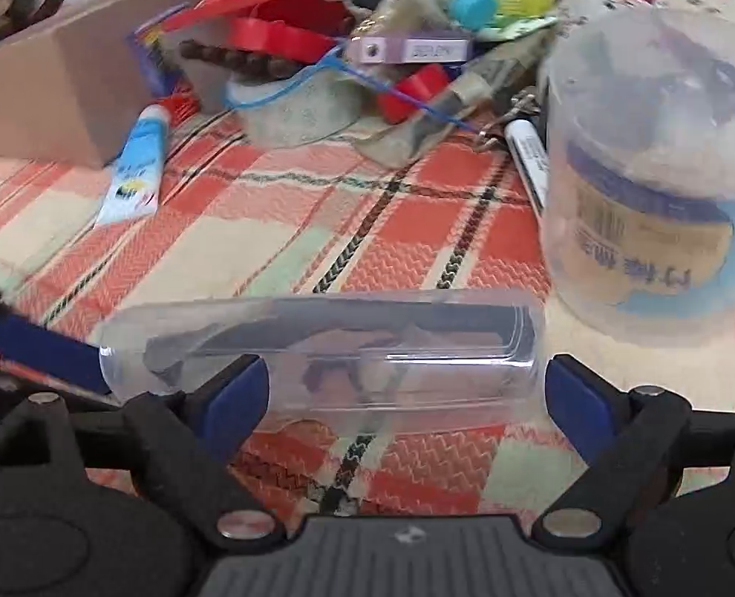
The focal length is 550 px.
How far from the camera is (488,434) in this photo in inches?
6.62

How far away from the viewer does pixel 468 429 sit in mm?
170

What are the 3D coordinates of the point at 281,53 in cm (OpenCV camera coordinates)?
(-5.6, -15.1, 32.0)

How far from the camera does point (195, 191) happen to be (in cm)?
33.9

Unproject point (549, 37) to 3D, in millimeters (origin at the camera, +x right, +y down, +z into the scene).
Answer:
(112, -161, 304)

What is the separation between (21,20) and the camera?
62.9 cm

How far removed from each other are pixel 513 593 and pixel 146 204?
1.128 feet

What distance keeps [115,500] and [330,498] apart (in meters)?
0.11

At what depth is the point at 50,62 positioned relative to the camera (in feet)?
1.15

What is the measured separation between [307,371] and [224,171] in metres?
0.23

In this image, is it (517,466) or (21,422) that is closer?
(21,422)

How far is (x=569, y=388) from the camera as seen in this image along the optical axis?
119 millimetres

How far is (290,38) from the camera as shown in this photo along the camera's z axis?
1.042 ft

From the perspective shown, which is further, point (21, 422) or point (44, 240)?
point (44, 240)

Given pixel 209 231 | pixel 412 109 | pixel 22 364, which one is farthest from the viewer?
pixel 412 109

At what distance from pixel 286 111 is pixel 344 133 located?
41 mm

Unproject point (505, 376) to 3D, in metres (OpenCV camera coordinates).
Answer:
(0.036, 0.021, 0.142)

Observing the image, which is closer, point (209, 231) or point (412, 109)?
point (209, 231)

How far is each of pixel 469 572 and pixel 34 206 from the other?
45.4cm

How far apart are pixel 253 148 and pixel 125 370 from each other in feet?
0.73

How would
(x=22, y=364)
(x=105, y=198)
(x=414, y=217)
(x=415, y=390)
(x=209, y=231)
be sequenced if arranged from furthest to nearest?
(x=105, y=198) > (x=209, y=231) > (x=414, y=217) > (x=22, y=364) > (x=415, y=390)

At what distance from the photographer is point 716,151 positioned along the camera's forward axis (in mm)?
123

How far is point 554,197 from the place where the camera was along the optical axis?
0.18 metres
